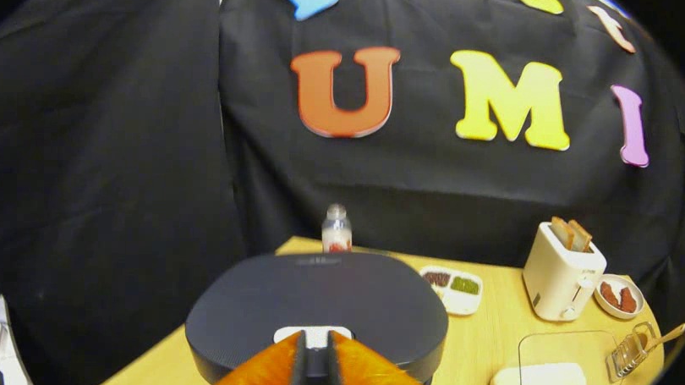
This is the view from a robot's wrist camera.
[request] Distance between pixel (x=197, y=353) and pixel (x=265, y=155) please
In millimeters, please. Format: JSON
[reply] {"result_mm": 718}
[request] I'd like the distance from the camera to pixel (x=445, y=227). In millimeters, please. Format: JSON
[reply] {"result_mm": 695}
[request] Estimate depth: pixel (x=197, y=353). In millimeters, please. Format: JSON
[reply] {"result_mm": 138}
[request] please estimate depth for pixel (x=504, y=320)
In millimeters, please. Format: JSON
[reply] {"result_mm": 397}
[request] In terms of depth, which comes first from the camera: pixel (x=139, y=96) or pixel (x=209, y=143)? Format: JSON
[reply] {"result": "pixel (x=139, y=96)"}
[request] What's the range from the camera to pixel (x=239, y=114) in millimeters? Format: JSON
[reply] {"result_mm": 769}
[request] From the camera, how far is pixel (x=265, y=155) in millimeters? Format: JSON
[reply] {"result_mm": 795}
